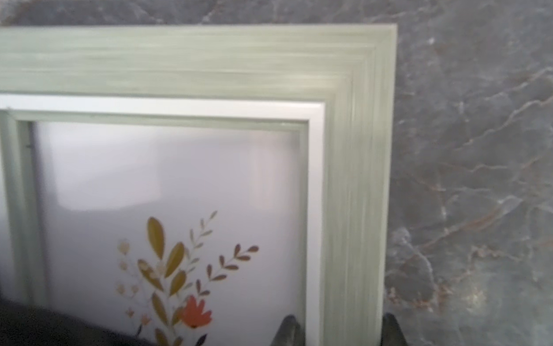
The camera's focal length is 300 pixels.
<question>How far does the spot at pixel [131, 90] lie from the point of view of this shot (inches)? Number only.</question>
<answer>3.7</answer>
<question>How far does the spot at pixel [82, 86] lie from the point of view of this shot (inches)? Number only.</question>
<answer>3.8</answer>
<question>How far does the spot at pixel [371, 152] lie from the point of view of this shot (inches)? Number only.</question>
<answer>3.0</answer>
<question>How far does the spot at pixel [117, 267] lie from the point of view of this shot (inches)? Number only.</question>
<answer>4.5</answer>
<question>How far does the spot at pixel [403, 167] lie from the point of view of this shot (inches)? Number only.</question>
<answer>3.4</answer>
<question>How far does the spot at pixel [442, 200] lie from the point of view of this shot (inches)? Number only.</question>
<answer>3.3</answer>
